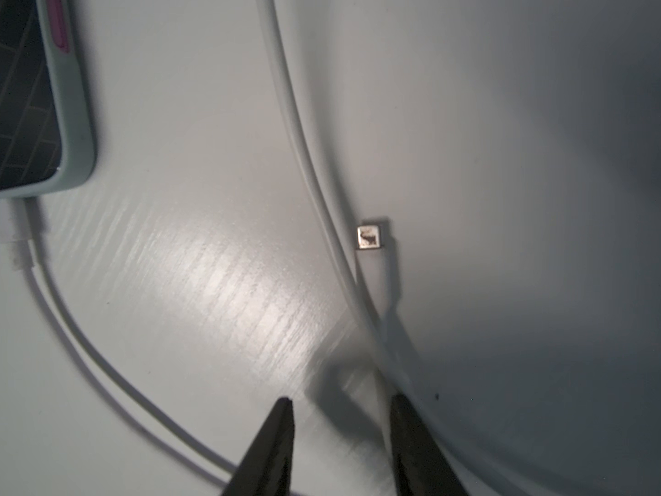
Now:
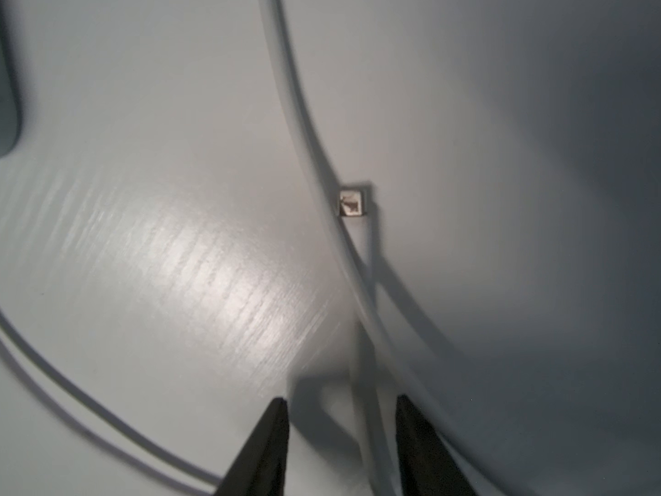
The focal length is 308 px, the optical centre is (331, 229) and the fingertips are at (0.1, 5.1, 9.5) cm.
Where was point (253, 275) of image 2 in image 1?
[290, 286]
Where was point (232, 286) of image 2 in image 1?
[271, 296]
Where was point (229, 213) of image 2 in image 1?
[270, 230]
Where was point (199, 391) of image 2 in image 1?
[241, 393]
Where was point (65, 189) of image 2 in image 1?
[130, 211]
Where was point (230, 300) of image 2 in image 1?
[270, 309]
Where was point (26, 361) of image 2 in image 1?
[93, 364]
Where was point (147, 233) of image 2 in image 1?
[198, 248]
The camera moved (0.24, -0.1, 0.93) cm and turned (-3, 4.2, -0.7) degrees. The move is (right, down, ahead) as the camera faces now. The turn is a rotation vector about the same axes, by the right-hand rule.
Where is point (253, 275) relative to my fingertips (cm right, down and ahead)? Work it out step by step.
Match in image 1: (290, 286)
Lens distortion: small
Corrected for the turn = (290, 286) rotated by (3, -4.2, 0.7) degrees = (267, 269)
Shift in x = 267 - 253 = 14 px
Pixels from centre = 267 - 331 = -64 px
Depth = (focal length · move right - pixels from centre · move ahead) / shift = (308 · 0.24 - (-64) · 0.93) / 14 = (73.92 - (-59.52)) / 14 = 133.44 / 14 = 9.5 cm
Right of the camera = (x - centre x) · depth / focal length = (253 - 331) · 9.5 / 308 = -2.4 cm
Down from the camera = (y - centre y) · depth / focal length = (275 - 229) · 9.5 / 308 = 1.4 cm
Offset = (right, down, depth) - fingertips = (-2.4, 1.4, 9.5) - (0.1, 5.1, 9.5) = (-2.5, -3.7, 0.0) cm
Is that point where the fingertips would close? no
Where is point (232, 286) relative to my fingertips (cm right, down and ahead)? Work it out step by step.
Match in image 1: (271, 296)
Lens distortion: small
Corrected for the turn = (271, 296) rotated by (3, -4.2, 0.7) degrees = (247, 279)
Shift in x = 247 - 232 = 15 px
Pixels from centre = 247 - 331 = -84 px
Depth = (focal length · move right - pixels from centre · move ahead) / shift = (308 · 0.24 - (-84) · 0.93) / 15 = (73.92 - (-78.12)) / 15 = 152.04 / 15 = 10.1 cm
Right of the camera ≈ -3.3 cm
Down from the camera ≈ 1.7 cm
Offset = (right, down, depth) - fingertips = (-3.3, 1.7, 10.1) - (0.1, 5.1, 9.5) = (-3.4, -3.4, 0.6) cm
Is that point where the fingertips would close? no
